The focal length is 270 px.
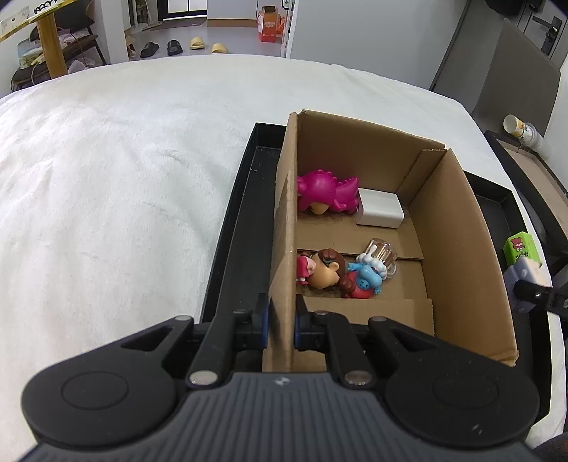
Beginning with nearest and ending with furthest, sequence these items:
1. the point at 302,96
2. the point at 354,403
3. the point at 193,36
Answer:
the point at 354,403 → the point at 302,96 → the point at 193,36

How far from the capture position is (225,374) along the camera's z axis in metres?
0.062

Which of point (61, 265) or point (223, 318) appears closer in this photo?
point (223, 318)

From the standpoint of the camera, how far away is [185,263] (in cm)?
21.5

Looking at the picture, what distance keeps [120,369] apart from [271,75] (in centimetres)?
50.1

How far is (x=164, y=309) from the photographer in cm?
19.1

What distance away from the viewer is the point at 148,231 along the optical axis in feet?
0.737

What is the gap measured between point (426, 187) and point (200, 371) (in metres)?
0.247

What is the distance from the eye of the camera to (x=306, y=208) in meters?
0.227

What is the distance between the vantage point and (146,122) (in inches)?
12.76

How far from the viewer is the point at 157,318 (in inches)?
7.31

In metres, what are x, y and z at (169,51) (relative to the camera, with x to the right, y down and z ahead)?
(-0.776, -1.288, 1.395)

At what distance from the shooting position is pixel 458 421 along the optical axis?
1.44 inches

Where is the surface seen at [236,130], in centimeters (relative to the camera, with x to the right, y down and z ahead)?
(-5.7, -13.8, 32.4)

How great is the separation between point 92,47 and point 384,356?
5.702ft

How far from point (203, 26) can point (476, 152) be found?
8.334 ft

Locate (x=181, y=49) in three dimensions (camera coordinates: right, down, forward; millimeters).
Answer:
(-694, -1307, 1418)

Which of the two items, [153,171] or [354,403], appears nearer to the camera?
[354,403]

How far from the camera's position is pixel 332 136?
0.199 m

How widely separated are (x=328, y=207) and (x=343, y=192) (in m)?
0.019

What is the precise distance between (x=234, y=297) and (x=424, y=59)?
5.421 ft

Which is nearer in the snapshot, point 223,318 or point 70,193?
point 223,318

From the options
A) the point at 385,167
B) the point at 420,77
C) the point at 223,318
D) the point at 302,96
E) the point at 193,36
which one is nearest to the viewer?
the point at 223,318
